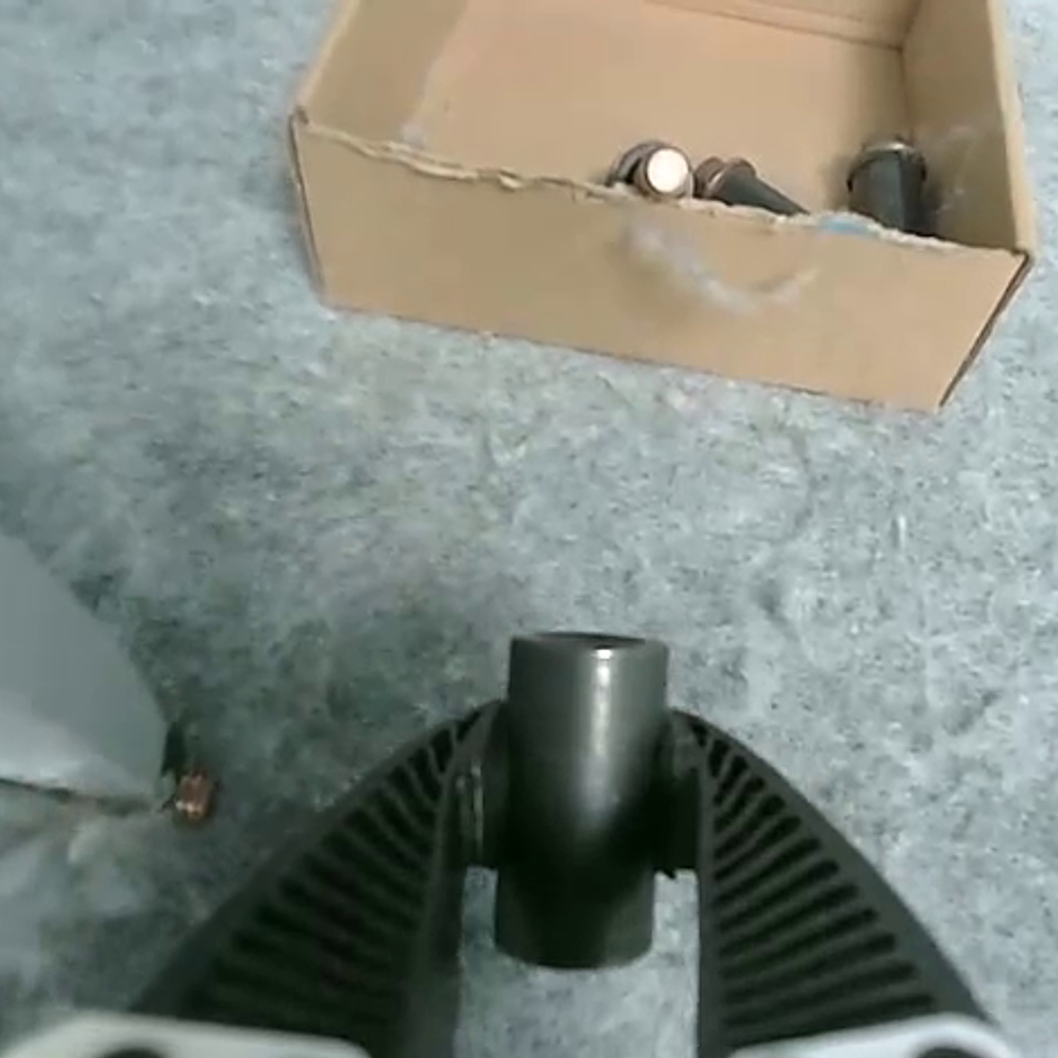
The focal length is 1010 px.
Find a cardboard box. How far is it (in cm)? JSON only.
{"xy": [461, 125], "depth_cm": 27.7}
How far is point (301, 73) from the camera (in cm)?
28.3
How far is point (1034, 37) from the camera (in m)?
0.346
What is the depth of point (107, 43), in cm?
28.0
